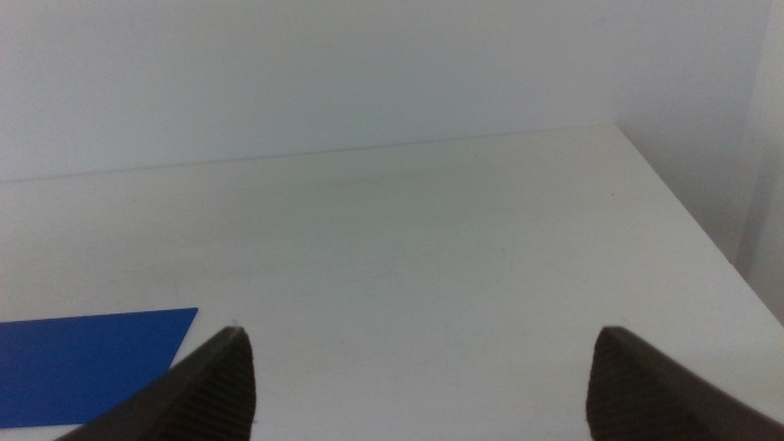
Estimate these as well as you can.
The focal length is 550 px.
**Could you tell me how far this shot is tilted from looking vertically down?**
60 degrees

